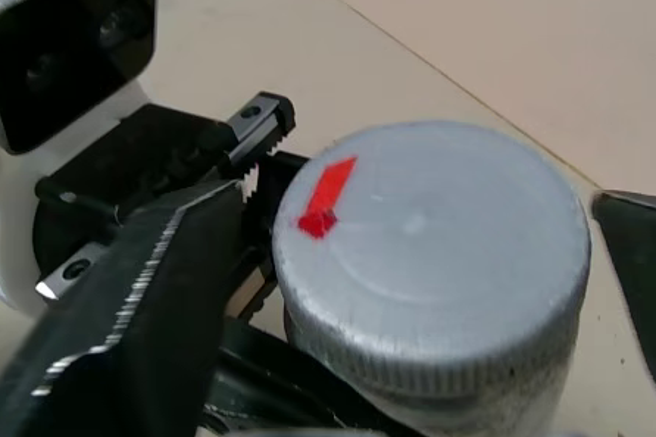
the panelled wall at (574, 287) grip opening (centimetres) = not found
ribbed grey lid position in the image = (427, 249)
